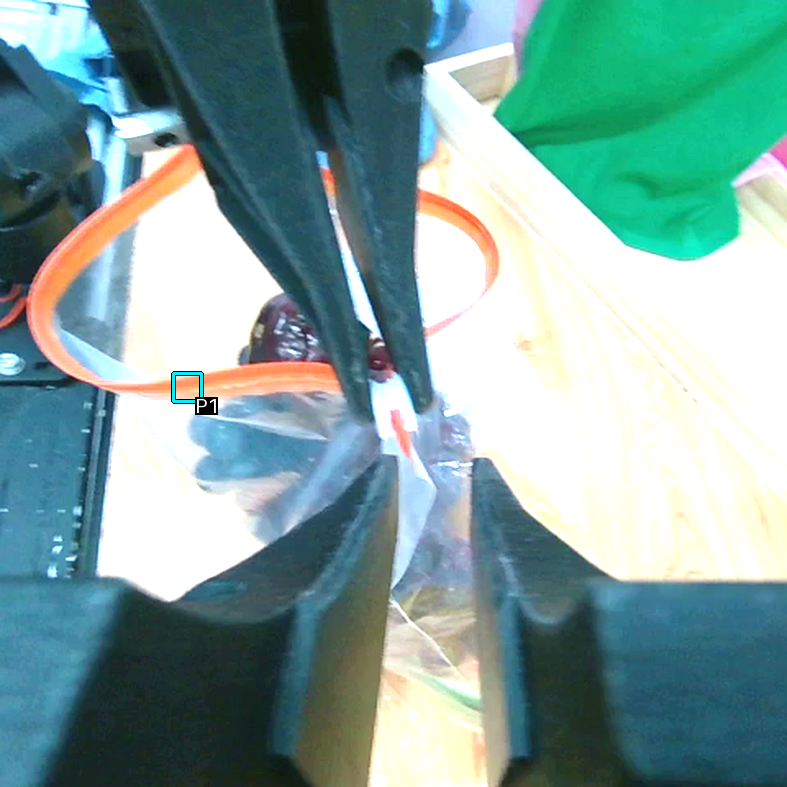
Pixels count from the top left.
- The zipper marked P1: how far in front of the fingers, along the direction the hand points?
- 0.037 m
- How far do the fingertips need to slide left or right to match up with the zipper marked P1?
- 0.072 m to the left
